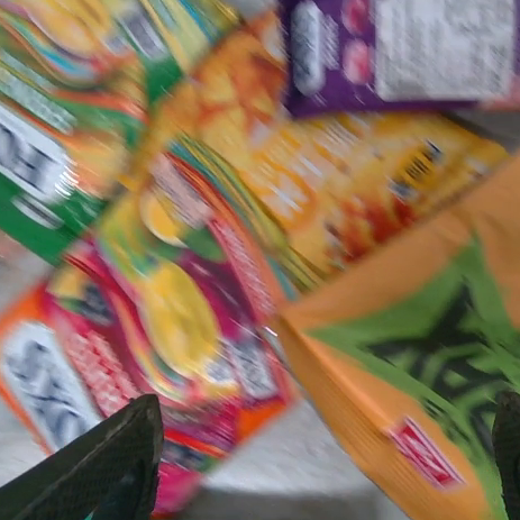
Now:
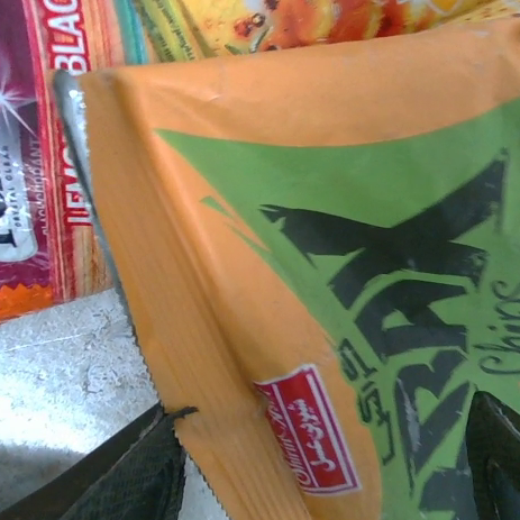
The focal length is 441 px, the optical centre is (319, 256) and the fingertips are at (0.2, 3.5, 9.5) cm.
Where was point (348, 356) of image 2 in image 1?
[429, 406]
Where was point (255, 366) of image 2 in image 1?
[382, 427]
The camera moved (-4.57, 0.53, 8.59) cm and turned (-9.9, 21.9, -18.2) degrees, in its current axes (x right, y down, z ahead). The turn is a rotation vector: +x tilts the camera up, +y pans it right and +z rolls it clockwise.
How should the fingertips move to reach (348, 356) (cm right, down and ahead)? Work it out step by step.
In image 1: (429, 406)
Lens distortion: small
Without the rotation = (429, 406) rotated by (9.9, -21.9, 18.2) degrees = (221, 324)
Parallax in x = 221 - 348 = -127 px
Pixels from centre = 221 - 319 = -98 px
Depth = (focal length × move right - pixels from centre × move ahead) / parallax = (441 × (-4.57) - (-98) × 8.59) / (-127) = (-2015.37 - (-841.82)) / (-127) = -1173.55 / (-127) = 9.2 cm
Right of the camera = (x - centre x) × depth / focal length = (348 - 319) × 9.2 / 441 = 0.6 cm
Down from the camera = (y - centre y) × depth / focal length = (356 - 256) × 9.2 / 441 = 2.1 cm
From the fingertips = (right, down, depth) - fingertips = (0.6, 2.1, 9.2) - (0.2, 3.5, 9.5) = (0.4, -1.4, -0.3) cm
Would closing now pinch that exact spot? maybe
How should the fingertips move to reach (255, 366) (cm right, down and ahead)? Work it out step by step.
In image 1: (382, 427)
Lens distortion: small
Without the rotation = (382, 427) rotated by (9.9, -21.9, 18.2) degrees = (170, 333)
Parallax in x = 170 - 255 = -85 px
Pixels from centre = 170 - 319 = -149 px
Depth = (focal length × move right - pixels from centre × move ahead) / parallax = (441 × (-4.57) - (-149) × 8.59) / (-85) = (-2015.37 - (-1279.91)) / (-85) = -735.46 / (-85) = 8.7 cm
Right of the camera = (x - centre x) × depth / focal length = (255 - 319) × 8.7 / 441 = -1.3 cm
Down from the camera = (y - centre y) × depth / focal length = (366 - 256) × 8.7 / 441 = 2.2 cm
From the fingertips = (right, down, depth) - fingertips = (-1.3, 2.2, 8.7) - (0.2, 3.5, 9.5) = (-1.5, -1.3, -0.8) cm
Would closing now pinch that exact spot? maybe
